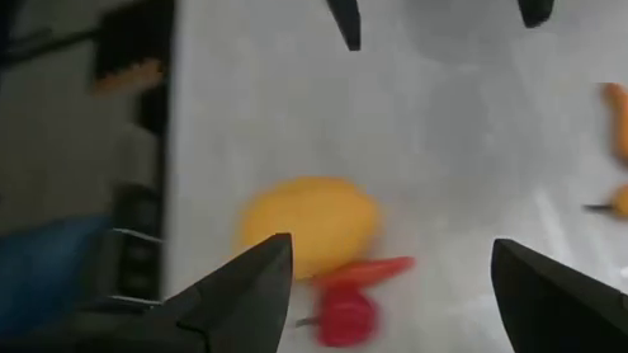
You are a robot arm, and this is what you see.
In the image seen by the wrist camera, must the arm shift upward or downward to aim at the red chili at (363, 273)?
down
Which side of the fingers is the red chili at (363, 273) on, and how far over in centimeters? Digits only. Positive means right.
-0.8
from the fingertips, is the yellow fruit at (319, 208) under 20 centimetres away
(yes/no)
Yes.
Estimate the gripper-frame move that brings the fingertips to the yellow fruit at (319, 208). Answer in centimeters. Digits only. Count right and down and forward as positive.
[-3.1, 3.1, 9.5]
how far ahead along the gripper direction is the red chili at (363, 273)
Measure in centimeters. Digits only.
10.3
